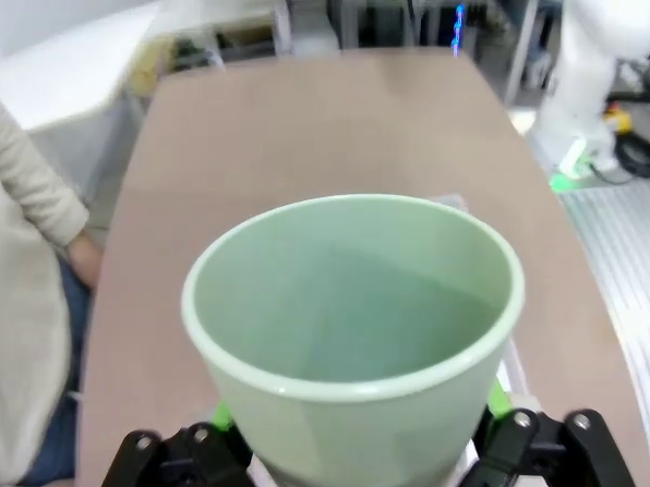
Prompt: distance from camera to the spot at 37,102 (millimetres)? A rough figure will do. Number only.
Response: 747

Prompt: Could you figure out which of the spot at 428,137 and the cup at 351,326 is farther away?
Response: spot at 428,137

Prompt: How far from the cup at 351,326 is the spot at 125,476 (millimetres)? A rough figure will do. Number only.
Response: 88

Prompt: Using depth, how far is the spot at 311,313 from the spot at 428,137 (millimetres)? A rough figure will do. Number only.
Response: 475

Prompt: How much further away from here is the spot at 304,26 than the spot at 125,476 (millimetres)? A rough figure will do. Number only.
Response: 1772

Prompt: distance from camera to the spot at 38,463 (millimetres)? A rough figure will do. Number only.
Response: 318

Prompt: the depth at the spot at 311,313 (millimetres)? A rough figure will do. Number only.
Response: 130

